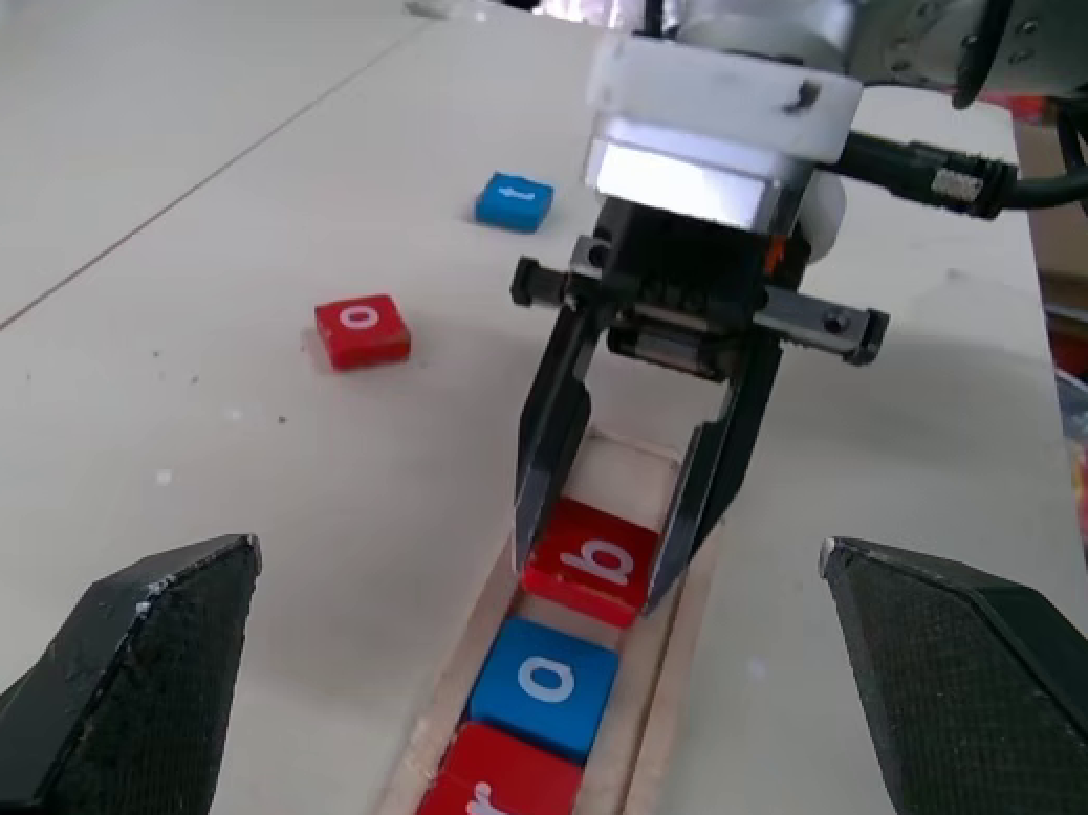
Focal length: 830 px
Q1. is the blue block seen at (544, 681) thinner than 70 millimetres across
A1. yes

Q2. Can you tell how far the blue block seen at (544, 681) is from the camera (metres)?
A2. about 0.206 metres

